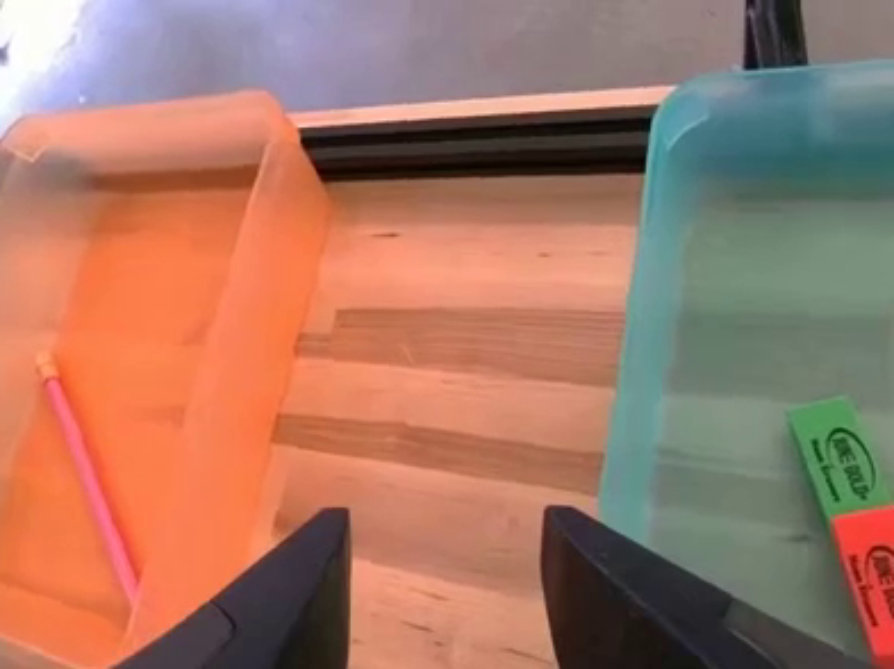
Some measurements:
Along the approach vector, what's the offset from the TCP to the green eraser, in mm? approximately 126 mm
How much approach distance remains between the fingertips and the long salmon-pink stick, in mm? approximately 275 mm
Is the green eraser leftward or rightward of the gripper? right
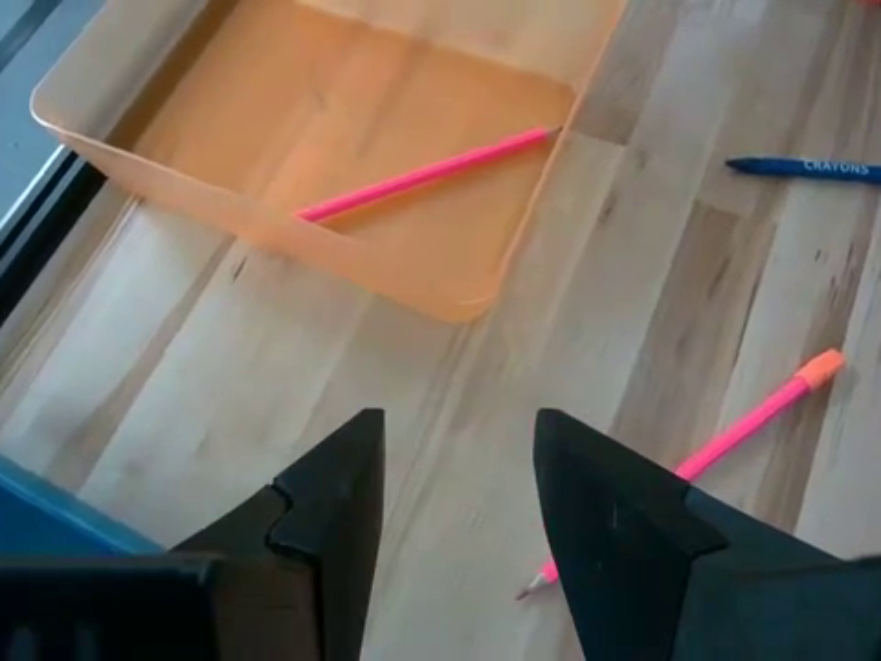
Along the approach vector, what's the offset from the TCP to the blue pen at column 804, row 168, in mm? approximately 237 mm
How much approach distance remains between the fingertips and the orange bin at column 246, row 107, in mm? approximately 301 mm
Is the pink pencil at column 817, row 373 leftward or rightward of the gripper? right
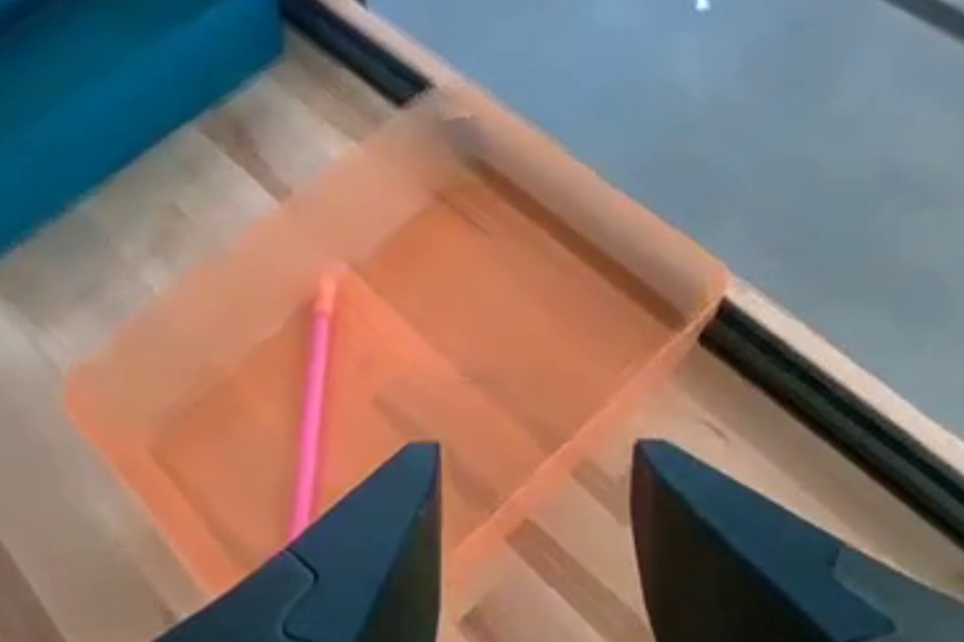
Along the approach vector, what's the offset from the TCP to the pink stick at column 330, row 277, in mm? approximately 353 mm
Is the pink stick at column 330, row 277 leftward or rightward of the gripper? left
